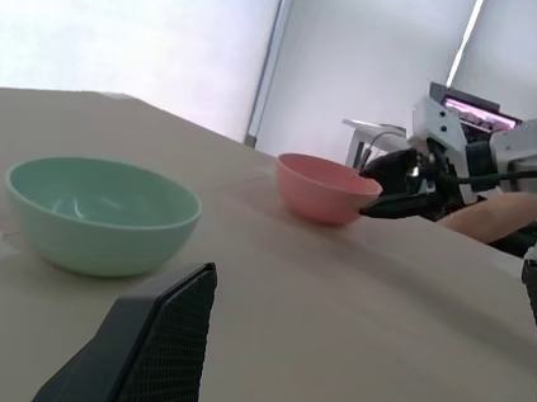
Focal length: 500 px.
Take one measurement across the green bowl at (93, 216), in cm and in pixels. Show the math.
Actual size ≈ 12.2 cm
Edges: (11, 209), (194, 226)
Size in pixels = √((194 − 11)² + (226 − 209)²) = 184 px
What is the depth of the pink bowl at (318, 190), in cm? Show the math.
Actual size ≈ 10.7 cm
Edges: (277, 177), (363, 206)
Size in pixels = √((363 − 277)² + (206 − 177)²) = 91 px
Depth = focal length × actual size ÷ size in pixels = 500 × 10.7 ÷ 91 = 58.8 cm
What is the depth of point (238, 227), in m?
0.52
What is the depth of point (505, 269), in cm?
67.4
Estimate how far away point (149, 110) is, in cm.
91.6
